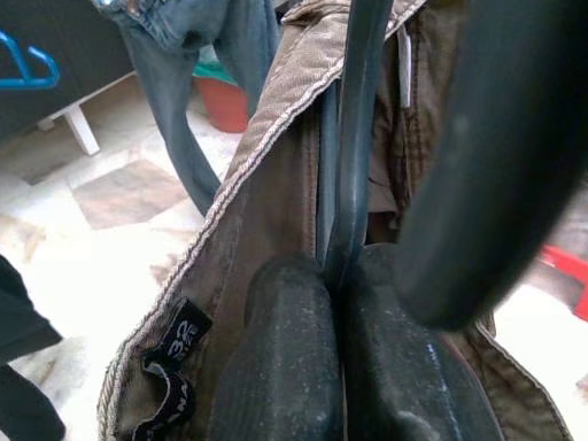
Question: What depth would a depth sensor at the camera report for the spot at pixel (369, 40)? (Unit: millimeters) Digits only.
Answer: 80

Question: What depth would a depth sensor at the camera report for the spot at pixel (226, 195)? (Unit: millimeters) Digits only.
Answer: 102

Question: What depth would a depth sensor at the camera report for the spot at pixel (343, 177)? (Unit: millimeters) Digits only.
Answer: 88

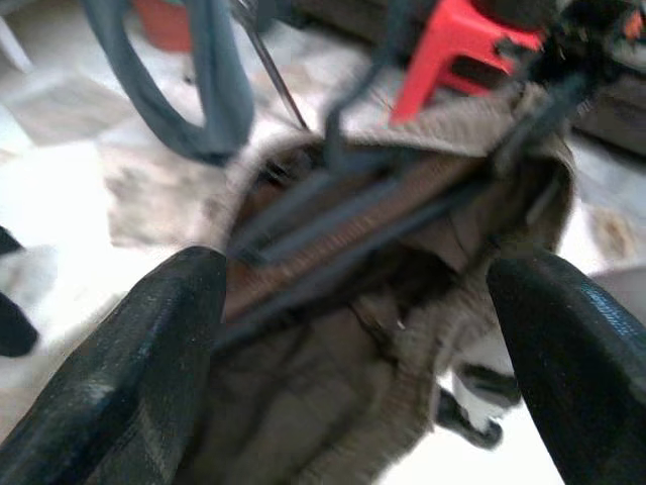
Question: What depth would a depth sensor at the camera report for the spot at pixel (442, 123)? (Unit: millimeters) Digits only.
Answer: 211

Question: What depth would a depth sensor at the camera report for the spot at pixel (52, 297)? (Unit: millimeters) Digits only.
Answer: 881

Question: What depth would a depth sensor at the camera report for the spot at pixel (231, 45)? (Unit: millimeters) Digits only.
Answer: 730

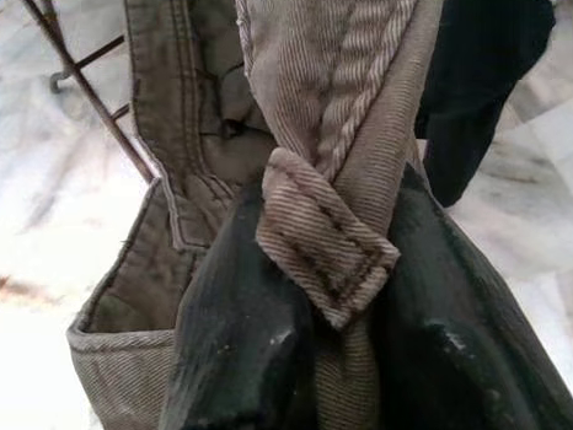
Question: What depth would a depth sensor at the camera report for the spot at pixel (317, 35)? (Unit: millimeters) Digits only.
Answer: 72

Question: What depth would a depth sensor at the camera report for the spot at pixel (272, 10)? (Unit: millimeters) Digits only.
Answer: 74

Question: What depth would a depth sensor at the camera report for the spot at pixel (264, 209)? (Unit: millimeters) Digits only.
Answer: 62

